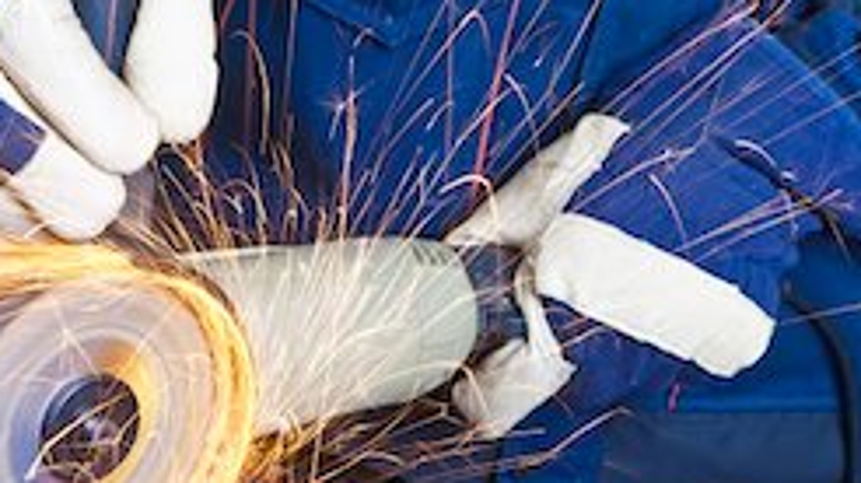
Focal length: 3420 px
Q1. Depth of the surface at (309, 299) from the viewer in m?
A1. 1.34 m

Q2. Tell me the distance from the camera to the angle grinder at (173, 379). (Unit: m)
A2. 1.34 m

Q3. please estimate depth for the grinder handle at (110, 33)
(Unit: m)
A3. 1.39 m

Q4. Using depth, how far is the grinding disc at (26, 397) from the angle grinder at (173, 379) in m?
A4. 0.07 m

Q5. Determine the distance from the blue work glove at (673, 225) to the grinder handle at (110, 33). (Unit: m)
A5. 0.24 m

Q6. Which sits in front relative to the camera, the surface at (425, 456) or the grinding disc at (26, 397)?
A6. the grinding disc at (26, 397)

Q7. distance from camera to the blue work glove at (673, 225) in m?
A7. 1.38 m

